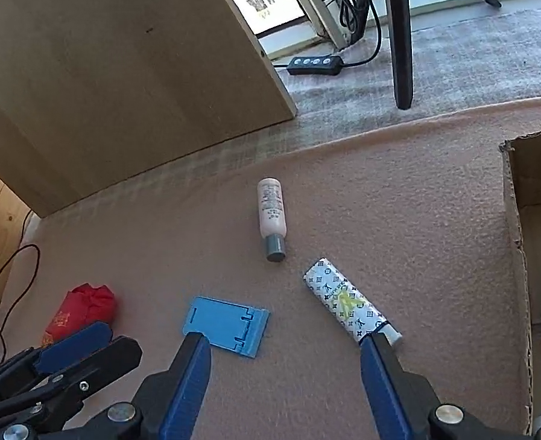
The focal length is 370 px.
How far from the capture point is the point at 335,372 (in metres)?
0.222

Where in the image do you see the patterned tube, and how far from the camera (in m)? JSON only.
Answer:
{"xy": [352, 301], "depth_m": 0.231}

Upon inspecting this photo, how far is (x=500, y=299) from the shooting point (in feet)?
0.622

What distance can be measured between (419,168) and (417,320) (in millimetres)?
116

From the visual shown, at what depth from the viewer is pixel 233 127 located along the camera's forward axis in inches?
15.67

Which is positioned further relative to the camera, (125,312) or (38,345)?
(38,345)

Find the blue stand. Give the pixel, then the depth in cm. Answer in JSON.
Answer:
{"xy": [227, 325], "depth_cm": 28.0}

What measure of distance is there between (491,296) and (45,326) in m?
0.530

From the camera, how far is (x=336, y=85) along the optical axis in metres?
0.362

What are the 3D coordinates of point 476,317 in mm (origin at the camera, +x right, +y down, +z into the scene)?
(123, 57, 193)

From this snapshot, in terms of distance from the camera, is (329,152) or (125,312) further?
(125,312)

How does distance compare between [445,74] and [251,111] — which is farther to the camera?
[251,111]

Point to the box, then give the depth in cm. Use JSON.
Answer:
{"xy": [521, 261], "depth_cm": 13.9}

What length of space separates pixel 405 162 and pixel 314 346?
0.509ft

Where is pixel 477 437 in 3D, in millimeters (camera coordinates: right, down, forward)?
(45, 47, 62)

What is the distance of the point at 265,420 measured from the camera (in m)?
0.228

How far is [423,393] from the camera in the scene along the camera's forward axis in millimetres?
82

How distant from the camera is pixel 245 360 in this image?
10.28 inches

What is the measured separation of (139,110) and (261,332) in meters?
0.289

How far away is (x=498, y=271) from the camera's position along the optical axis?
0.198m
